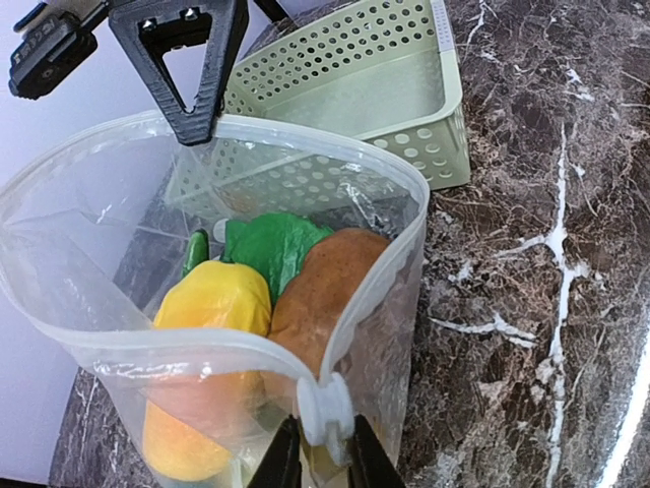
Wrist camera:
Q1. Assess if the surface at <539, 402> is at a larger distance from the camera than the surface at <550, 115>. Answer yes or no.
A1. no

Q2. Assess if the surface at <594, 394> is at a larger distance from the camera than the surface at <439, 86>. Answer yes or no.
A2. no

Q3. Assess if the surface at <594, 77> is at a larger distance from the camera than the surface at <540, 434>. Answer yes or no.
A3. yes

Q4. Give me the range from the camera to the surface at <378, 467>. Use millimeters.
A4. 64

